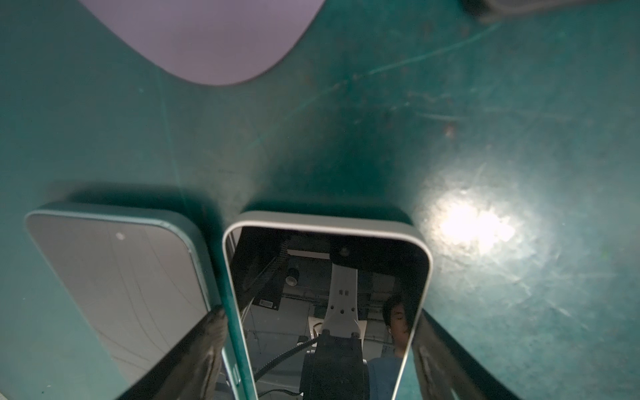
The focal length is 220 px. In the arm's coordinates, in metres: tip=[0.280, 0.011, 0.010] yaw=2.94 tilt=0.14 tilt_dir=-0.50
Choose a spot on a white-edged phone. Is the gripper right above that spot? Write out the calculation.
White-edged phone: pixel (329, 277)
Spot straight below the gripper: (314, 320)
Offset right in the image ~ 0.006 m
Offset up in the image ~ 0.023 m
Image right, in the arm's axes = (cos(yaw), sin(yaw)) = (cos(2.94), sin(2.94)) = (-0.980, 0.200)
Image up, in the arm's axes = (-sin(yaw), cos(yaw)) = (-0.200, -0.980)
Move = offset right * image right + offset up * image up = 0.006 * (-0.980, 0.200) + 0.023 * (-0.200, -0.980) = (-0.010, -0.021) m
Goal = tip + move = (0.280, 0.011) + (-0.010, -0.021) = (0.270, -0.010) m
Distance to move = sqrt((-0.010)**2 + (-0.021)**2) = 0.023 m
Lined up (within 0.02 m)? 0.023 >= 0.02, so no
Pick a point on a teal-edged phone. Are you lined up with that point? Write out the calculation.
Teal-edged phone: pixel (114, 277)
Spot straight below the gripper: (314, 320)
Offset right in the image ~ -0.087 m
Offset up in the image ~ 0.014 m
Image right, in the arm's axes = (cos(yaw), sin(yaw)) = (cos(2.94), sin(2.94)) = (-0.980, 0.200)
Image up, in the arm's axes = (-sin(yaw), cos(yaw)) = (-0.200, -0.980)
Move = offset right * image right + offset up * image up = -0.087 * (-0.980, 0.200) + 0.014 * (-0.200, -0.980) = (0.082, -0.031) m
Goal = tip + move = (0.280, 0.011) + (0.082, -0.031) = (0.362, -0.020) m
Distance to move = sqrt(0.082**2 + (-0.031)**2) = 0.088 m
Lined up (within 0.02 m)? 0.088 >= 0.02, so no
